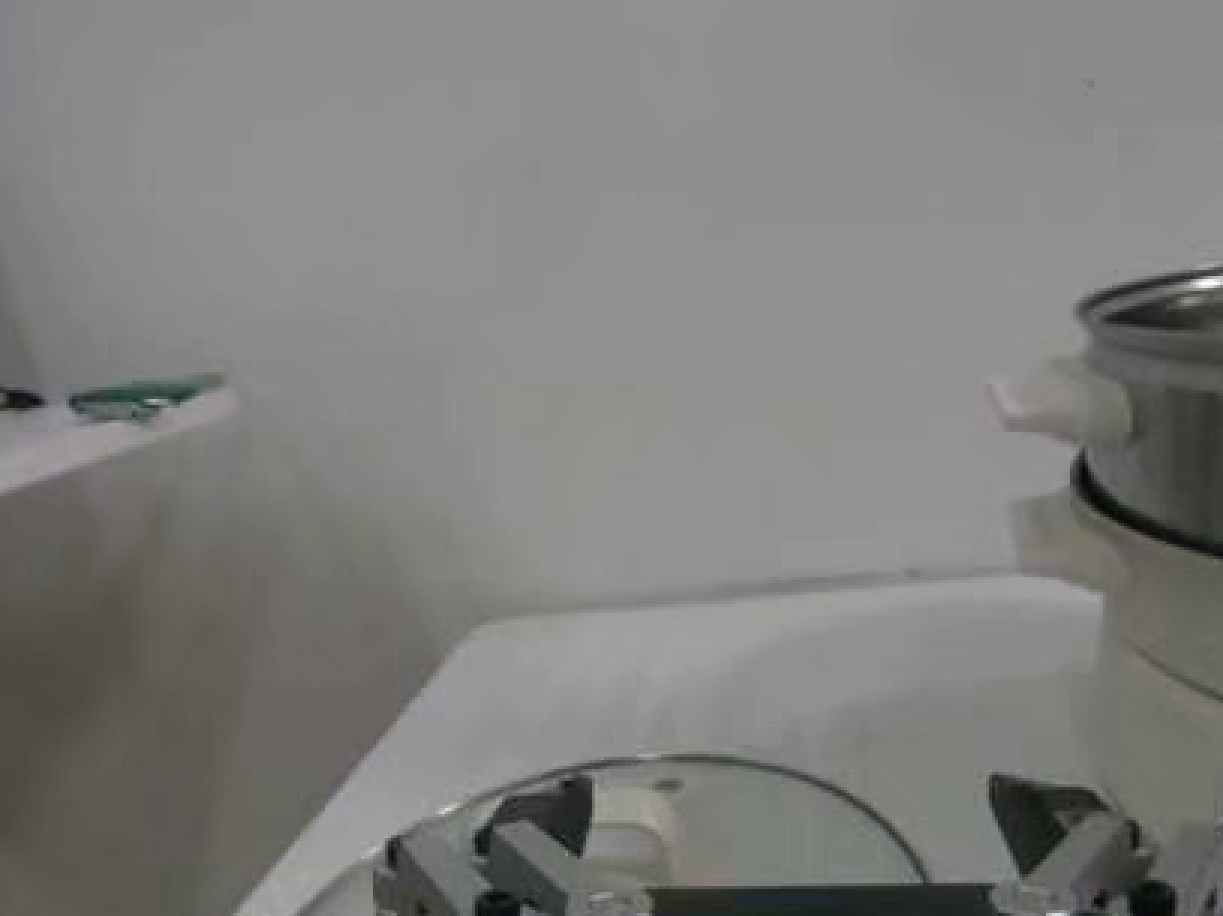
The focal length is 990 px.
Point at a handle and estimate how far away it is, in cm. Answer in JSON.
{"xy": [1065, 400], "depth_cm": 36.8}
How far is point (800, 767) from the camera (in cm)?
51.9
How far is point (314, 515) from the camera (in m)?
0.771
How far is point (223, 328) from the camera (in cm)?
72.8
